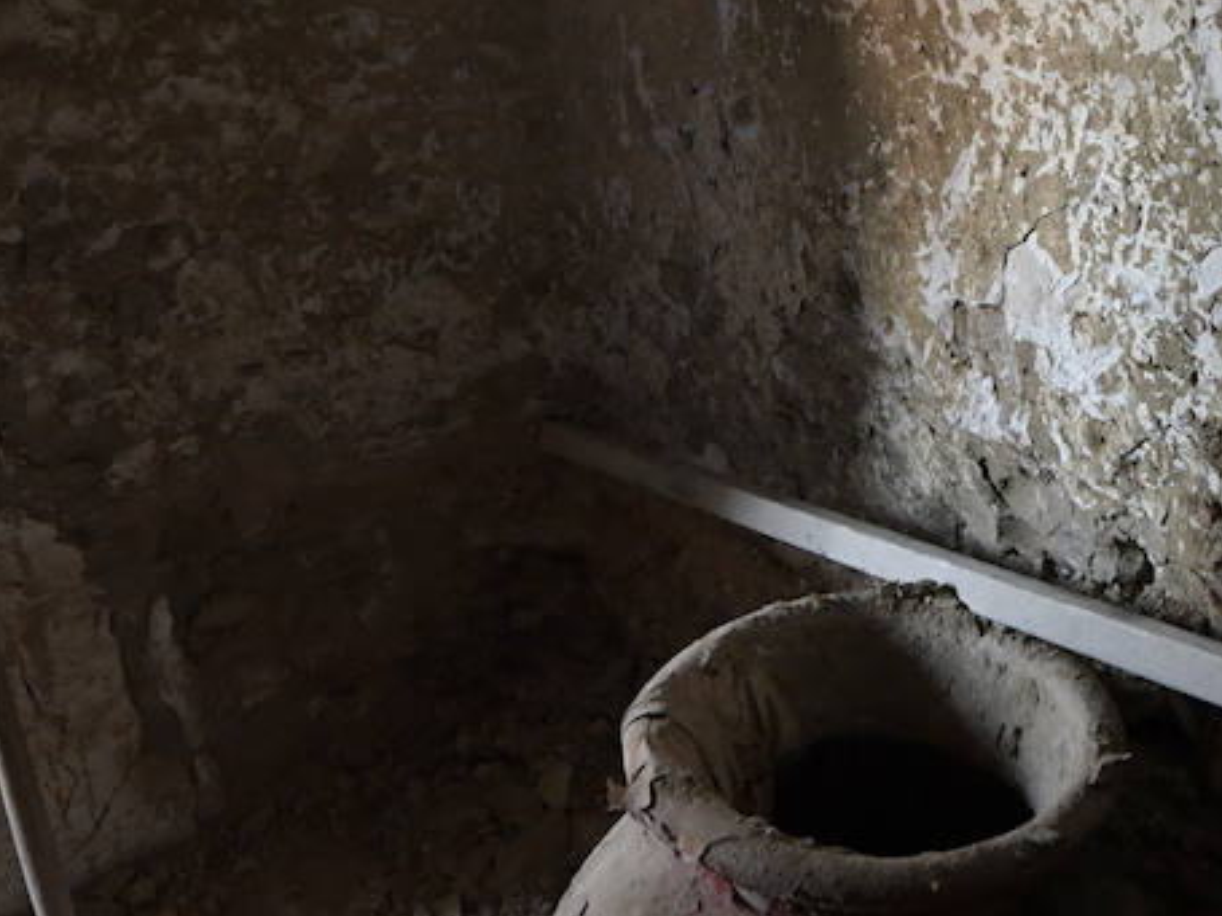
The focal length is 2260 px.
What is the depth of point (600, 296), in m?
2.966
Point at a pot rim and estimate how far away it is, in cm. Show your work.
Location: (855, 871)
Endpoints: (621, 758), (1121, 766)
Span in the image = √((1121 - 621)² + (766 - 758)²) = 500 px
Actual span ≈ 42.7 cm
Distance = focal length · actual span / span in the image = 2260 · 42.7 / 500 = 193.0 cm
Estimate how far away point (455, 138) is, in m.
2.892
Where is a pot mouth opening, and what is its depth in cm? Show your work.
Location: (893, 796)
Endpoints: (774, 788), (1032, 812)
Span in the image = √((1032 - 774)² + (812 - 788)²) = 259 px
Actual span ≈ 25.8 cm
Distance = focal length · actual span / span in the image = 2260 · 25.8 / 259 = 225.1 cm
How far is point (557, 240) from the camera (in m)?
2.993
